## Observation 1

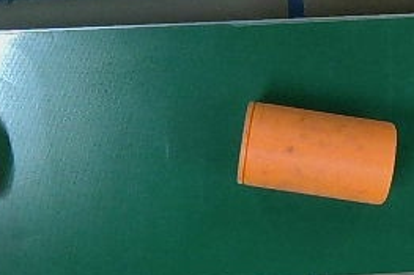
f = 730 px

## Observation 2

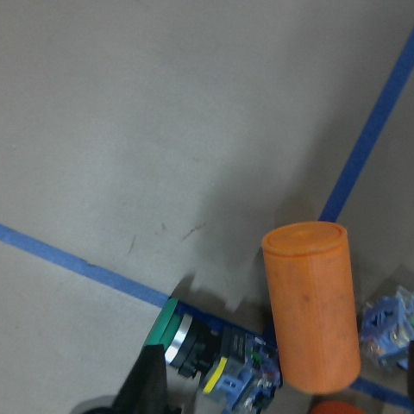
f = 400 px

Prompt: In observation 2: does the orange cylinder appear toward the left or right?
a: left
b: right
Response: b

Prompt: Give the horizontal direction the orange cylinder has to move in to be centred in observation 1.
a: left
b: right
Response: a

